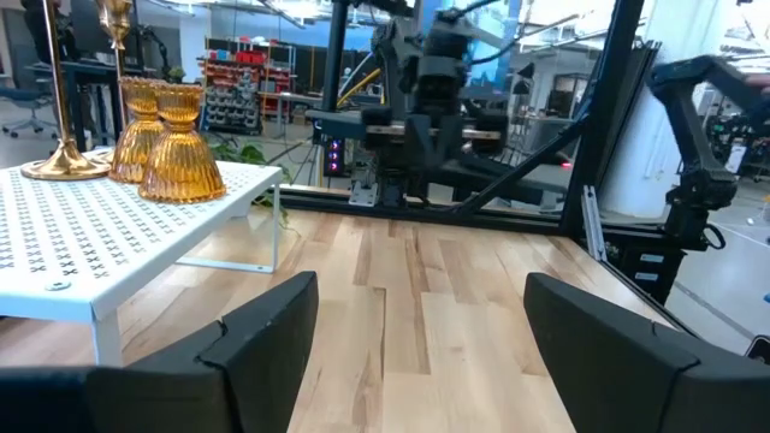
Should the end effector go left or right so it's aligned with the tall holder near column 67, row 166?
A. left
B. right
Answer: A
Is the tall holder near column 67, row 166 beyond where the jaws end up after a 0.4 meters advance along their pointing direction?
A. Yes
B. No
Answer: B
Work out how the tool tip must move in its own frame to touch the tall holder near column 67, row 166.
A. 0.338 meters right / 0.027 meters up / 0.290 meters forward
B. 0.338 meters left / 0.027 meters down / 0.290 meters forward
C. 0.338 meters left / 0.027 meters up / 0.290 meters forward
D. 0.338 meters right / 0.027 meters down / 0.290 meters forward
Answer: B
